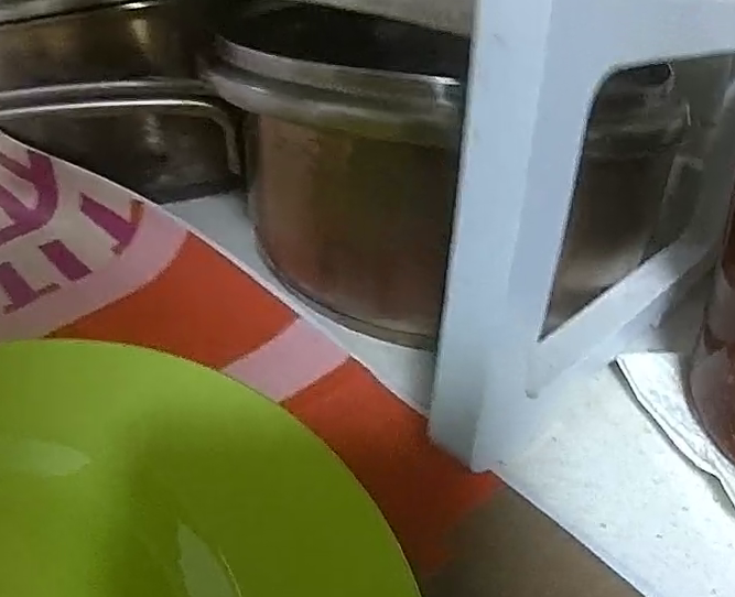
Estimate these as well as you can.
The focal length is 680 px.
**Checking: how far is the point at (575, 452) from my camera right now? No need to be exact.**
188mm

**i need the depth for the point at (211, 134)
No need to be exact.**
280mm

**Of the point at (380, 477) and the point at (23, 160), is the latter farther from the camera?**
Yes

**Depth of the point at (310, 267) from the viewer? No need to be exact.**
223mm

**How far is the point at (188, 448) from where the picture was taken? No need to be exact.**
145mm

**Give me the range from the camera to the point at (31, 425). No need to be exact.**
155mm

